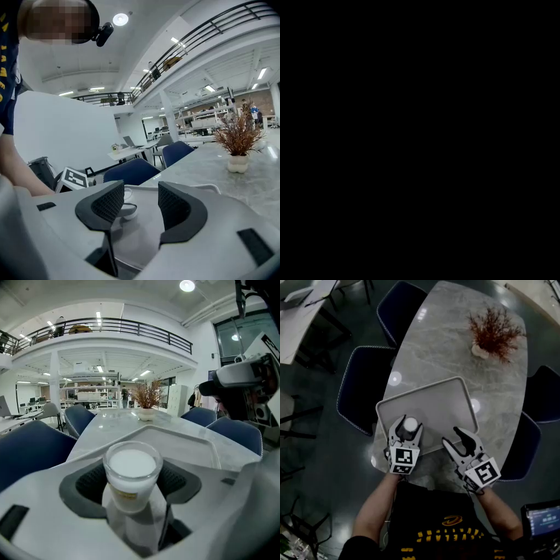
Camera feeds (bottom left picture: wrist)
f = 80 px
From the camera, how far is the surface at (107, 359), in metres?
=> 3.079 metres.
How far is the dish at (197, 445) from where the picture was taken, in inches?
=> 9.9 inches.
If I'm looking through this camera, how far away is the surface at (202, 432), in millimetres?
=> 387 millimetres.
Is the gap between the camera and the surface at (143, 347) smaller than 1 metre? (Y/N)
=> N.
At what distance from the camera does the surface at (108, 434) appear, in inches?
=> 12.7 inches.
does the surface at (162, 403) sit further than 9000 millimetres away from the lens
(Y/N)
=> N.
